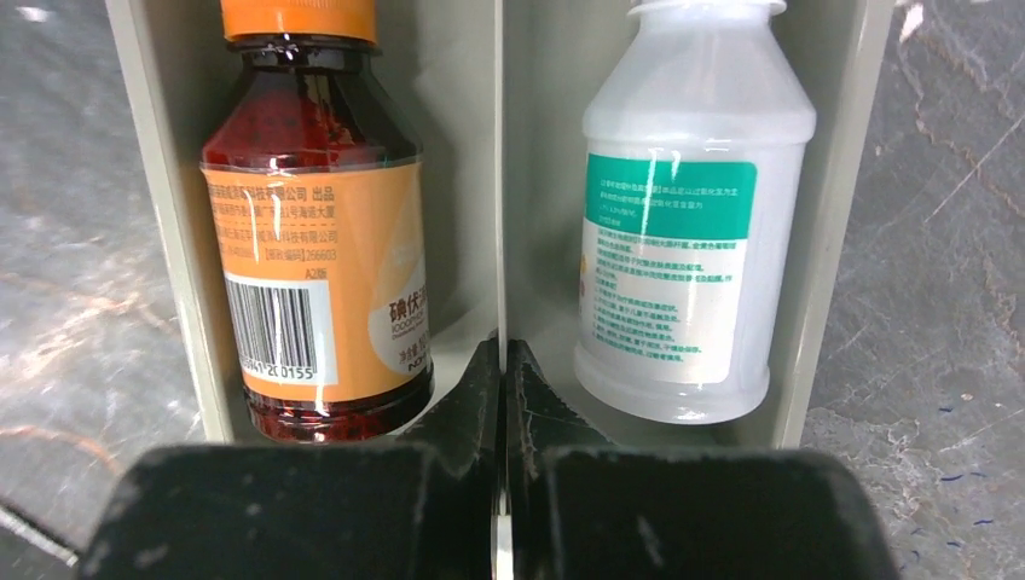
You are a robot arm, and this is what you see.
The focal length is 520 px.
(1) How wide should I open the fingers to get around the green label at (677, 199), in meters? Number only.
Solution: 0.015
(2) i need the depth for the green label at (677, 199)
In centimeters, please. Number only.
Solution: 10.3
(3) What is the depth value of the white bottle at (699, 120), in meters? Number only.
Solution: 0.097
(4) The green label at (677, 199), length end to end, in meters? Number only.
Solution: 0.034
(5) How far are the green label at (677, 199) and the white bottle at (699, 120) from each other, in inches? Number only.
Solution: 0.6
